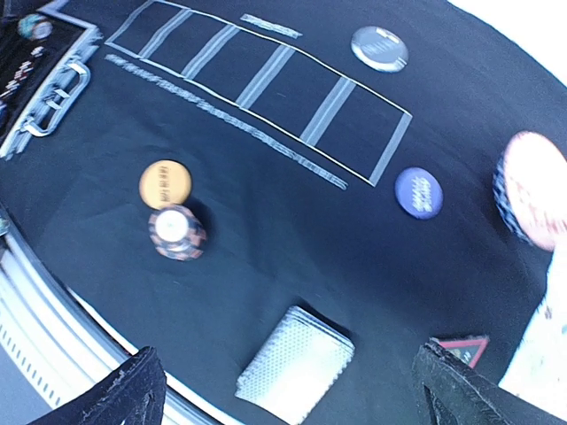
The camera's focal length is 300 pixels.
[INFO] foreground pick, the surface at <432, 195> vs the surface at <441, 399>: the surface at <441, 399>
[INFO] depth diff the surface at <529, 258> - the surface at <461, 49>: -1.9 inches
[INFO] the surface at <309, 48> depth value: 12.0 inches
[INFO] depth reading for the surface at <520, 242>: 10.4 inches
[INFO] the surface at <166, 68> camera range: 11.9 inches
